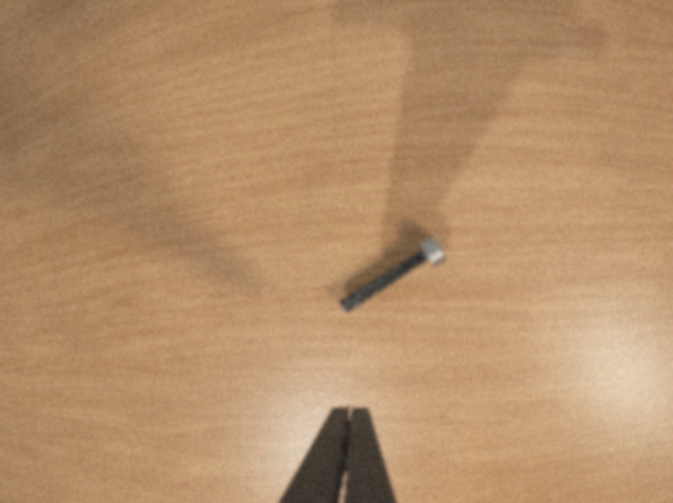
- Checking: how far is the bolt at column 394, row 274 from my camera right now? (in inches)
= 7.0
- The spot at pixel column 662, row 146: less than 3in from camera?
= No
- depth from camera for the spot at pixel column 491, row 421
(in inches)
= 7.7
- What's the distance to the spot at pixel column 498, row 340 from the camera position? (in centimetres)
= 18.8
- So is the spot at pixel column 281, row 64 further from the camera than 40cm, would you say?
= No
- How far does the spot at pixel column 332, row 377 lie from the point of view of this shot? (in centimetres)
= 20.3
